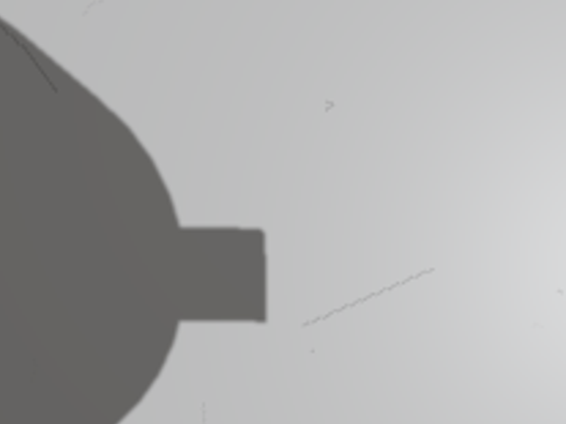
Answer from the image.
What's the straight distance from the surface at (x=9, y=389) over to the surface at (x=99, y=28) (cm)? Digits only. 7.7
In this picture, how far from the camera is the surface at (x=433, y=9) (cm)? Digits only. 21.8
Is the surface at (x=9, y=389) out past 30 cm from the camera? No.
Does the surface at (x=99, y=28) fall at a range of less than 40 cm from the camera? Yes.
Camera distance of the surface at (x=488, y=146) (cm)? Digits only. 21.9
